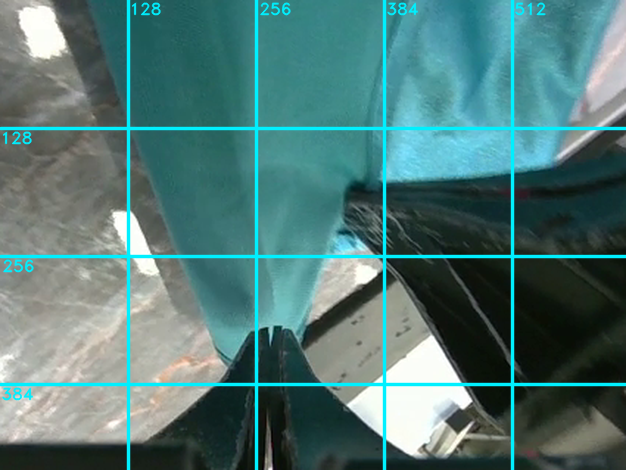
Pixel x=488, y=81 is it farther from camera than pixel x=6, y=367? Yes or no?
Yes.
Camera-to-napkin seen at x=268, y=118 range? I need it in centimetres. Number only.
14.2
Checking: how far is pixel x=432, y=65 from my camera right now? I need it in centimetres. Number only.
17.0
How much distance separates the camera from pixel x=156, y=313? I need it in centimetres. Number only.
16.6
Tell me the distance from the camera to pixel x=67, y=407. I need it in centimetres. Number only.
16.6
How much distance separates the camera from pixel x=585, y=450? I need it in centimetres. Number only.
12.3
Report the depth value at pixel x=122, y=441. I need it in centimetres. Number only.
20.8
